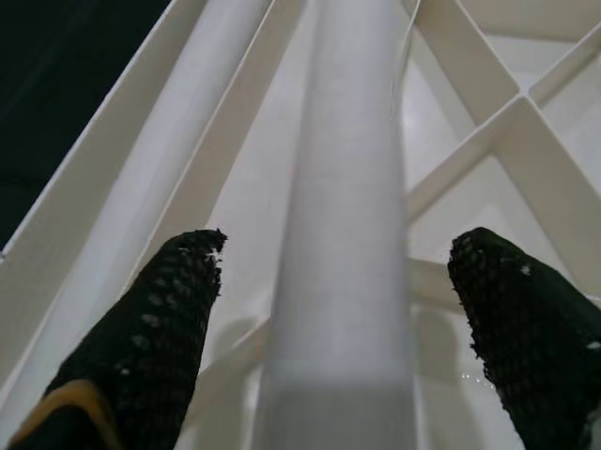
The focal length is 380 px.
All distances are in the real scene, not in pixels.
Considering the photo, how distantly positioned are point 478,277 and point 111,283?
0.121 meters

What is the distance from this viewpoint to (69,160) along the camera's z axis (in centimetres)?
13.8

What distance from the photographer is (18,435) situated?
48 millimetres

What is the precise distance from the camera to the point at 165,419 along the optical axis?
0.063 meters

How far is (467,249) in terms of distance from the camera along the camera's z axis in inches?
3.62

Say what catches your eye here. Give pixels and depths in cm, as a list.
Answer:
- white leg [342,234]: 9.3 cm

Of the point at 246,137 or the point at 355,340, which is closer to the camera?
the point at 355,340

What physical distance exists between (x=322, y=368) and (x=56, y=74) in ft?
0.640

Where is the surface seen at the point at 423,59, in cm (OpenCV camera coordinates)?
(6.4, -8.3, 19.3)

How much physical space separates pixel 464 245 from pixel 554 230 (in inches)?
3.11

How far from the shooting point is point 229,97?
16.8cm

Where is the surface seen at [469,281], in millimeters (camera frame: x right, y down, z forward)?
(40, 14, 89)

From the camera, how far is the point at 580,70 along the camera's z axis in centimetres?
17.0

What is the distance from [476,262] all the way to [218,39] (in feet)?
0.489

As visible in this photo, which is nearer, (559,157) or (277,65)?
(559,157)

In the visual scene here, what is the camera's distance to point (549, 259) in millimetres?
150

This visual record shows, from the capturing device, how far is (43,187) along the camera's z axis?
0.508 ft
